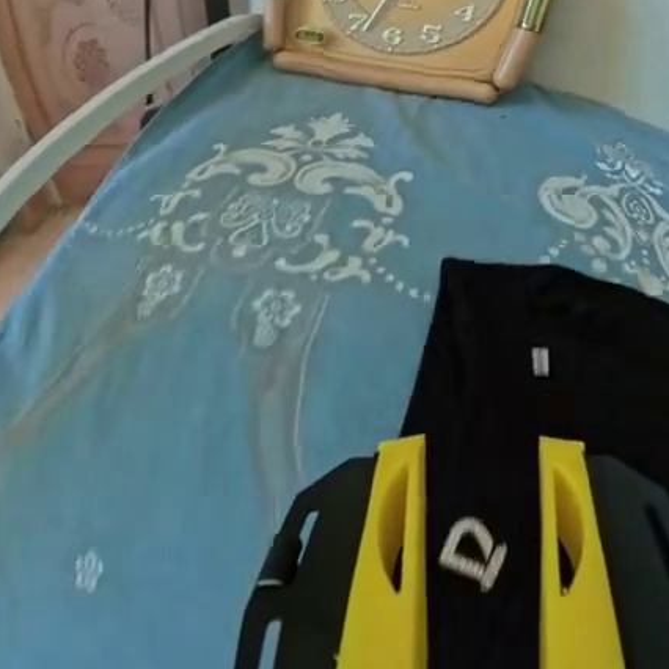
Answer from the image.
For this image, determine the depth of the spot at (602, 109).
Approximately 0.634 m.

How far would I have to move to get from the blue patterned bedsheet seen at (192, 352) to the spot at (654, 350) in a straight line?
That's roughly 0.385 m.

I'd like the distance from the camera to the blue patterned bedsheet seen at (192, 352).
I'd estimate 0.362 m.

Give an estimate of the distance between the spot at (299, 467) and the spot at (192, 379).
Close to 0.115 m.

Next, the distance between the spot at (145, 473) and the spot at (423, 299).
The distance is about 0.255 m.

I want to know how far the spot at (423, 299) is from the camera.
Maybe 0.376 m.

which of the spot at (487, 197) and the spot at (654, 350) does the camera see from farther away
The spot at (487, 197) lies farther out.

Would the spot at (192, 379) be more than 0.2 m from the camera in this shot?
yes

